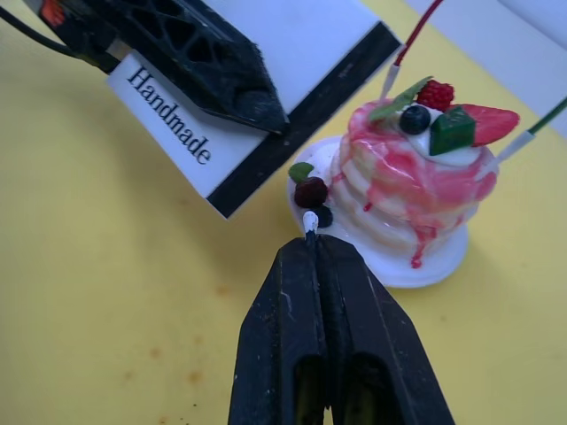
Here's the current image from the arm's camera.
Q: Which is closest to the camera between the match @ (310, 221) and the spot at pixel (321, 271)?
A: That would be the spot at pixel (321, 271).
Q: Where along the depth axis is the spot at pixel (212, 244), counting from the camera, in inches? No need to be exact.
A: Around 8in.
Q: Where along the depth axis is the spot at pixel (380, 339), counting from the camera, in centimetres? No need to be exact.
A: 6cm.
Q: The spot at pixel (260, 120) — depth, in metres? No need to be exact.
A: Approximately 0.11m.
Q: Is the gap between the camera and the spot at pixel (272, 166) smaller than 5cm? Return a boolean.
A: False
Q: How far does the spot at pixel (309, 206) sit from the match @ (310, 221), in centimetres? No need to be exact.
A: 9cm
